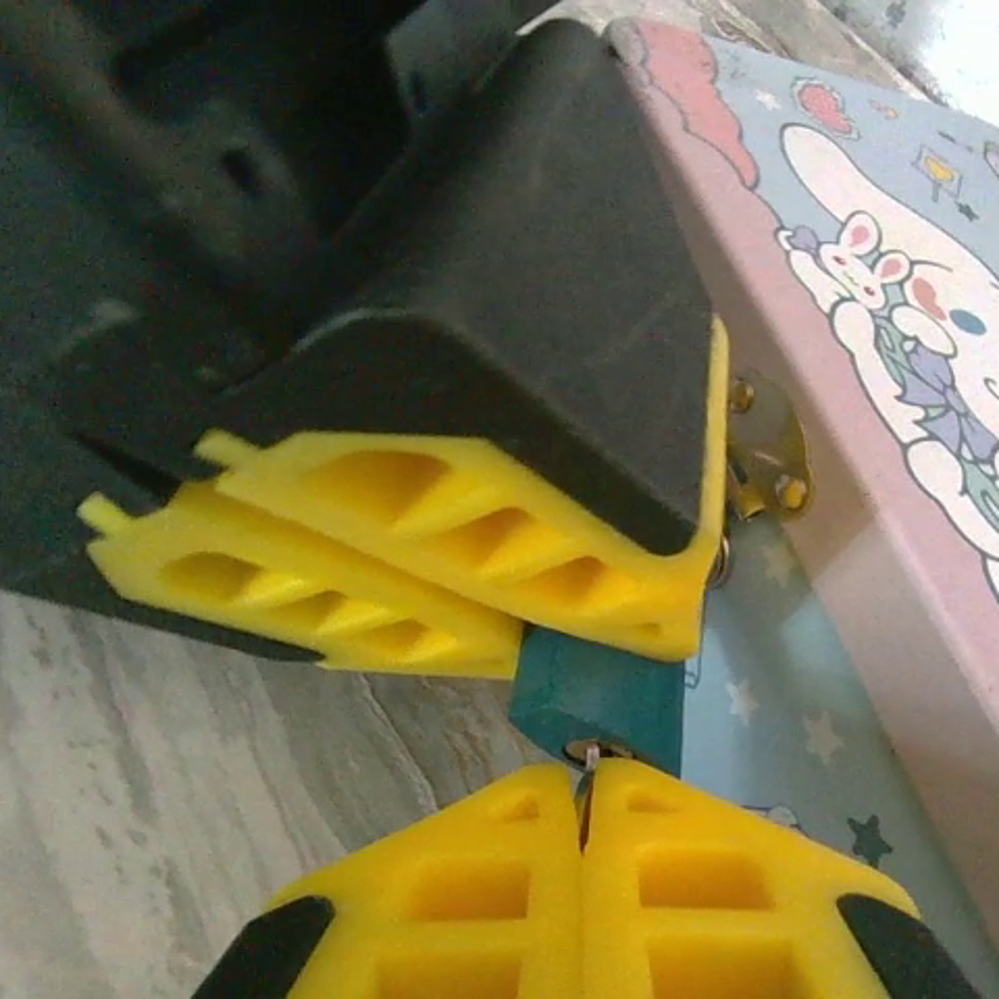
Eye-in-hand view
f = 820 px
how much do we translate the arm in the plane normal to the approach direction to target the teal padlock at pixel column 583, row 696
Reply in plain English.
The planar move that aligns the end effector with the teal padlock at pixel column 583, row 696 is 0 millimetres left and 18 millimetres up.
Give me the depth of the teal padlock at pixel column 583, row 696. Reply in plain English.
From the lens, the teal padlock at pixel column 583, row 696 is about 85 millimetres away.
